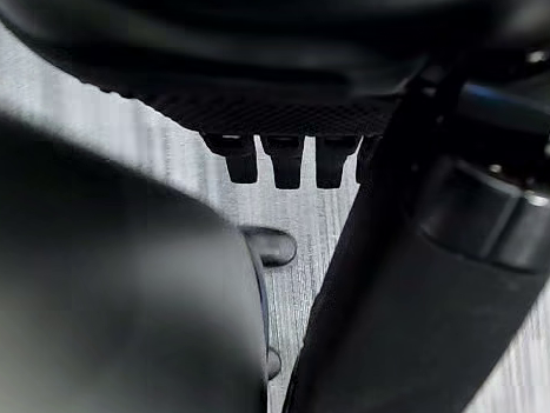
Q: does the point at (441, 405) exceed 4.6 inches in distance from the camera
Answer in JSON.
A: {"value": false}
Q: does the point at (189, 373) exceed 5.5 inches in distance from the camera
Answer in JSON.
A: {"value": false}
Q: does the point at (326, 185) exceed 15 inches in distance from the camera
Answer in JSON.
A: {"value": false}
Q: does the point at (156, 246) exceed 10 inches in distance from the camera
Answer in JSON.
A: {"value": false}
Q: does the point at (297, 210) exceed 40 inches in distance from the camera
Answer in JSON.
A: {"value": false}
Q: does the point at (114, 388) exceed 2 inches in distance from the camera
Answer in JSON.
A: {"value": true}
